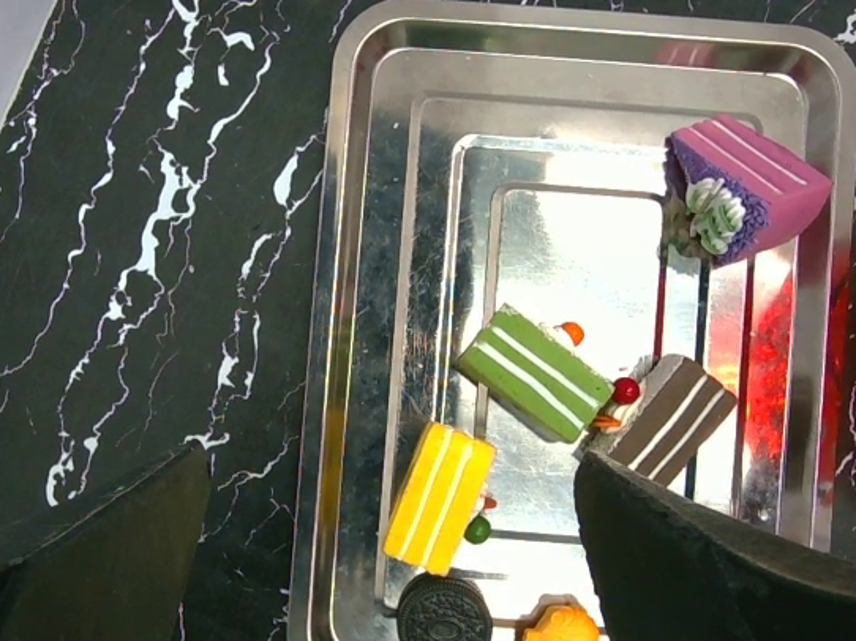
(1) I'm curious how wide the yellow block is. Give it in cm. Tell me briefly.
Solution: Maybe 3.3 centimeters.
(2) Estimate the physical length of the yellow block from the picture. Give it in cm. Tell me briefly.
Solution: 6.3 centimeters, roughly.
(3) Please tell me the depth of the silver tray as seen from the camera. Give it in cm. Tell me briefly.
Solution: Approximately 31.1 centimeters.
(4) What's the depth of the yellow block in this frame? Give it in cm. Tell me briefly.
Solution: Somewhere near 27.8 centimeters.
